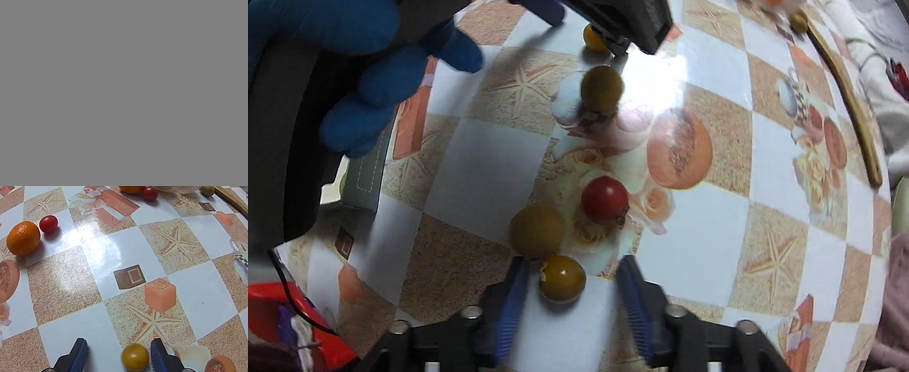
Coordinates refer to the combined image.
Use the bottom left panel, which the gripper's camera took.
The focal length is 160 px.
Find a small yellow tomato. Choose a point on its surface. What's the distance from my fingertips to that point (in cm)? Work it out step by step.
Where the fingertips would meet: at (118, 342), depth ≈ 13.1 cm
Small yellow tomato: at (135, 357), depth ≈ 11.1 cm
Ahead = object depth - fingertip depth = 11.1 - 13.1 = -2.0 cm
Right of the fingertips ≈ 1.2 cm
Down from the fingertips ≈ 0.7 cm
Straight-line distance = √(ahead² + right² + down²) = √((-2.0)² + 1.2² + 0.7²) = 2.4 cm
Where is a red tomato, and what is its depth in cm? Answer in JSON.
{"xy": [48, 224], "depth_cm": 14.5}
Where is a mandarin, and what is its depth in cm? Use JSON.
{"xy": [23, 238], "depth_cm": 12.6}
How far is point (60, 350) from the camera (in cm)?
12.3
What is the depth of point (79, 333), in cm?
12.8
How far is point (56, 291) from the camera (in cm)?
13.8
